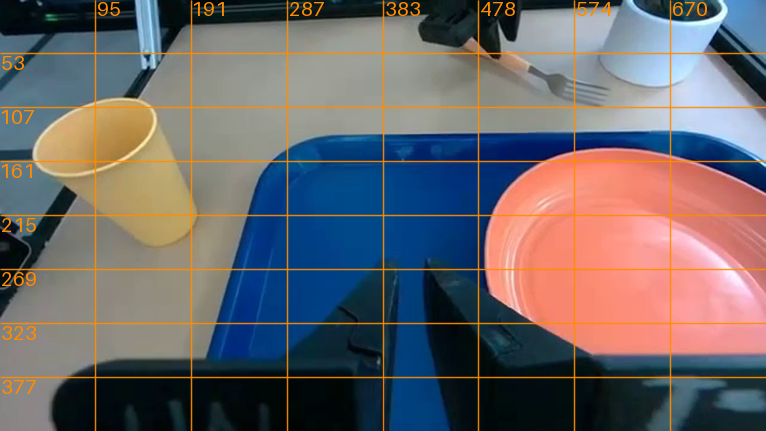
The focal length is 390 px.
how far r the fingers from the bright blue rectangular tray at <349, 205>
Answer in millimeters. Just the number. 252
